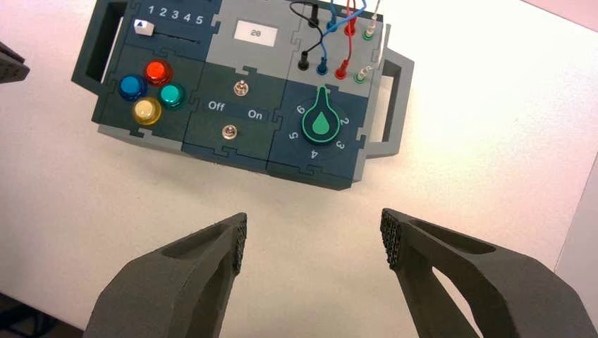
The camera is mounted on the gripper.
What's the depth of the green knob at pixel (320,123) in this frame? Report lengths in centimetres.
33.3 cm
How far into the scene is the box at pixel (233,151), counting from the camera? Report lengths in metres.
0.346 m
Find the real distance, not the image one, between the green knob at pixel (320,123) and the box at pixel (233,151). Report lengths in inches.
4.1 in
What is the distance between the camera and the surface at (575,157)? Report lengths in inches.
17.1 in
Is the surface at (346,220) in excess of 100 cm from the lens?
No
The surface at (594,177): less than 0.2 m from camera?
No
